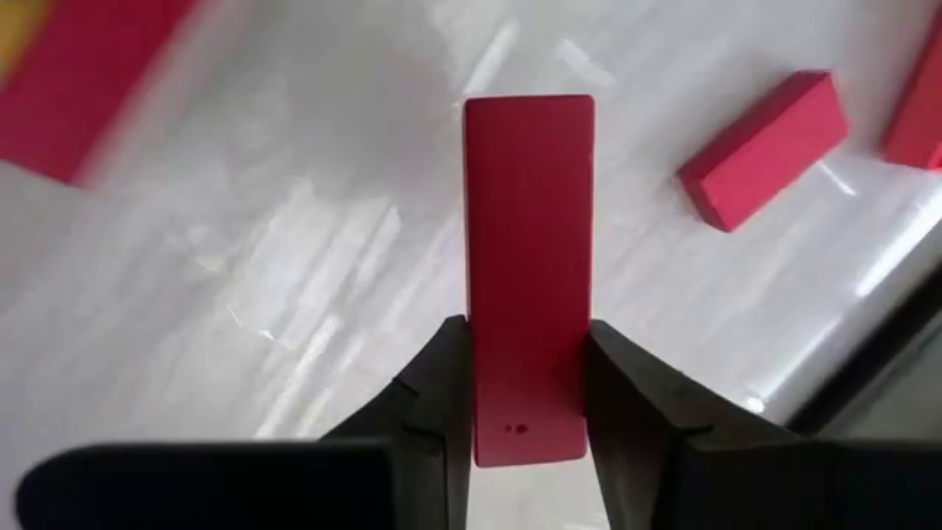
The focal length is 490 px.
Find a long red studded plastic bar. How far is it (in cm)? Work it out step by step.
Position in the image: (532, 265)
Opposite edges: (529, 96), (529, 464)
Size in the image = 464 - 96 = 368 px
Actual size ≈ 7.3 cm
Depth = focal length * actual size / size in the image = 490 * 7.3 / 368 = 9.7 cm
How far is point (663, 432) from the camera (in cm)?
6.3
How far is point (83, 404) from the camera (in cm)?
17.4
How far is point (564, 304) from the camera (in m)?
0.094
